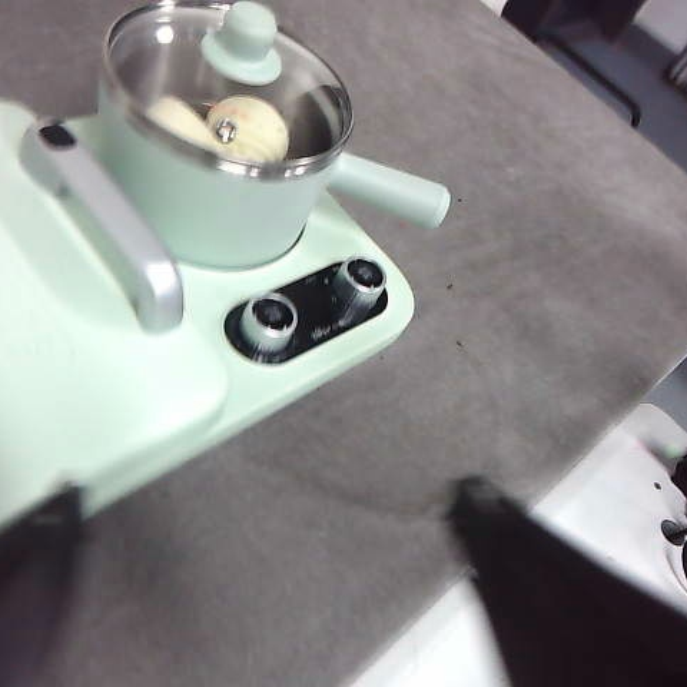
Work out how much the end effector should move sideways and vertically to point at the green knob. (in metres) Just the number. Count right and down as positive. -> (-0.019, -0.097)
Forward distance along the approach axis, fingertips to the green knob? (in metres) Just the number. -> 0.295
